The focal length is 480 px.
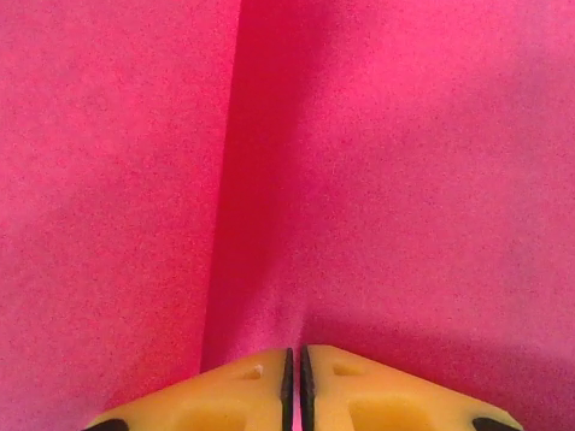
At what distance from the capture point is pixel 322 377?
7.6cm

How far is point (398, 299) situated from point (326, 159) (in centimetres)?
2.7

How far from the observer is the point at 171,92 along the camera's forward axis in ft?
0.24

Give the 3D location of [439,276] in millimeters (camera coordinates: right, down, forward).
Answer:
(24, 10, 77)

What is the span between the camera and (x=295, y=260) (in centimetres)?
9.0

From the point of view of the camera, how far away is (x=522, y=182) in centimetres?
6.9

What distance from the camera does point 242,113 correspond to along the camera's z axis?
8.9 centimetres

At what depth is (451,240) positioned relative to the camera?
75mm

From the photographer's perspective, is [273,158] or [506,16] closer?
[506,16]

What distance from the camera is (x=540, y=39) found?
0.213 ft

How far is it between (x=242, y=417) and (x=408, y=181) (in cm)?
4.4

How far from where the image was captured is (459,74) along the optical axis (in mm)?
71

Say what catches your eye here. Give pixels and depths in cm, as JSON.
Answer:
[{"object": "paper", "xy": [409, 143], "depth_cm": 7.6}]

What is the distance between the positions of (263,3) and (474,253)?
0.183 ft

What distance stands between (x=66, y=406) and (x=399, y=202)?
0.06 m

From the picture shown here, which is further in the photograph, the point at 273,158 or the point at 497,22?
the point at 273,158

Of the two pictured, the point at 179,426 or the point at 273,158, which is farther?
the point at 273,158

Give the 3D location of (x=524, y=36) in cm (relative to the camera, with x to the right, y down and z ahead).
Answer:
(3.4, -2.5, 6.6)
